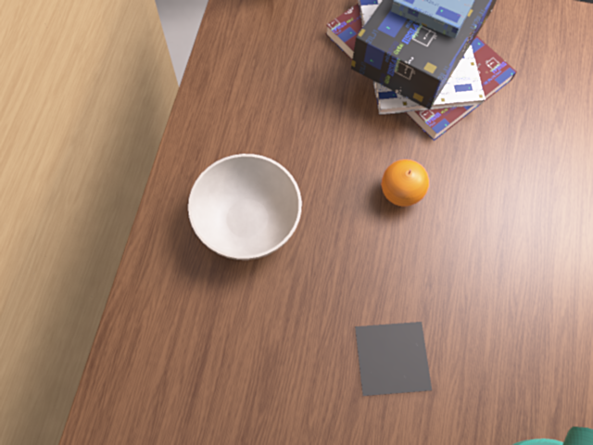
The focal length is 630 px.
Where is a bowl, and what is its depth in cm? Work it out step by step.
Pixel: (245, 207)
Endpoints: (189, 206), (300, 206)
Span in pixels = 300 − 189 = 111 px
Physical span ≈ 13.8 cm
Distance = focal length × physical span / span in pixels = 630 × 13.8 / 111 = 78.3 cm
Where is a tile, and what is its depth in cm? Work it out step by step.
Pixel: (393, 359)
Endpoints: (358, 362), (426, 355)
Span in pixels = √((426 − 358)² + (362 − 355)²) = 68 px
Physical span ≈ 8.3 cm
Distance = focal length × physical span / span in pixels = 630 × 8.3 / 68 = 76.9 cm
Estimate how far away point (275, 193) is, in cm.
82.2
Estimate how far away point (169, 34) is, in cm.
200.5
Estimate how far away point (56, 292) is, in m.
1.04
